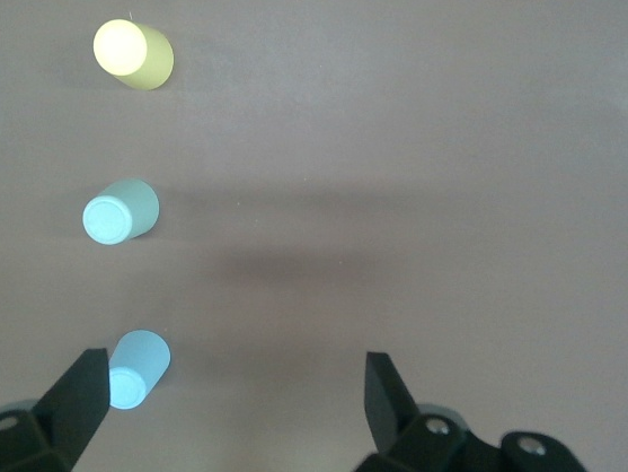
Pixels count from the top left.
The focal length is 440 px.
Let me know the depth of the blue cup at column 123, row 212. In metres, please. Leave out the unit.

0.483

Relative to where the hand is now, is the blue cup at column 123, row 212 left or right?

left

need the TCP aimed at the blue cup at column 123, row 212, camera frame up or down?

up

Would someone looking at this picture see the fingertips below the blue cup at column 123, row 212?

yes

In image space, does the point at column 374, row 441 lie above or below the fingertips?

below

